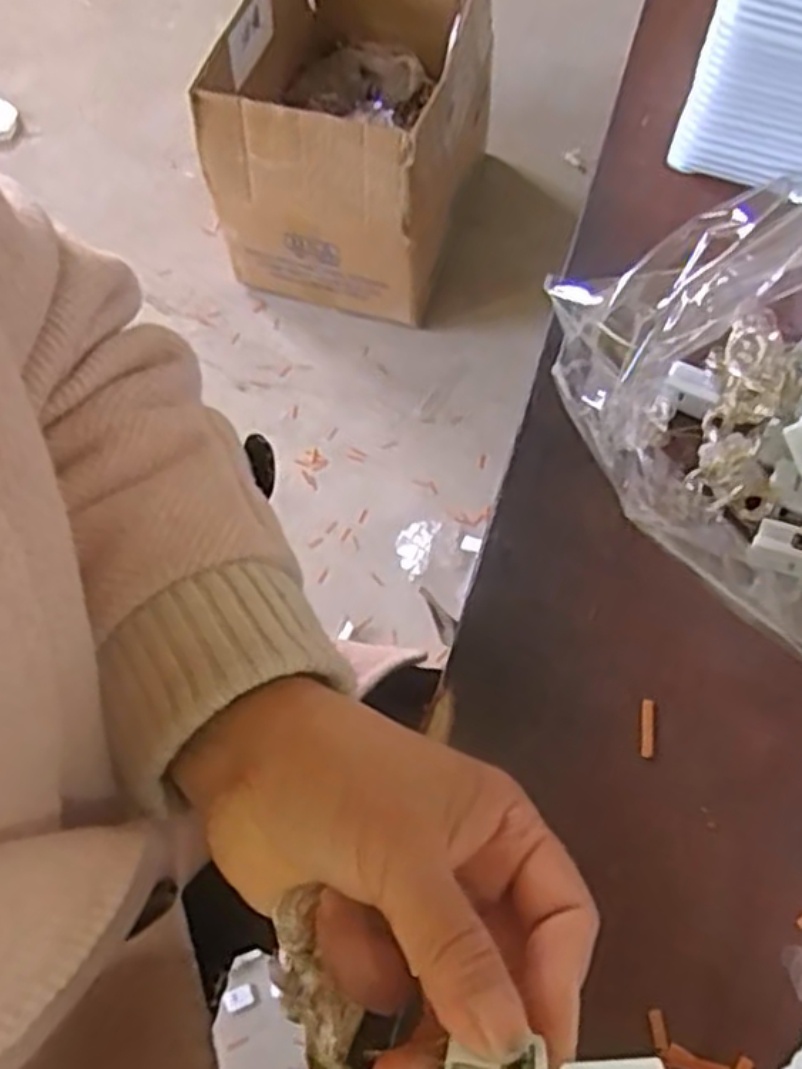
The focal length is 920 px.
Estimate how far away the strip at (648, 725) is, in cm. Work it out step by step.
Opposite edges: (647, 698), (647, 760)
True span ≈ 2.4 cm
Span in the image = 760 − 698 = 62 px
Depth = focal length × true span ÷ span in the image = 920 × 2.4 ÷ 62 = 35.6 cm
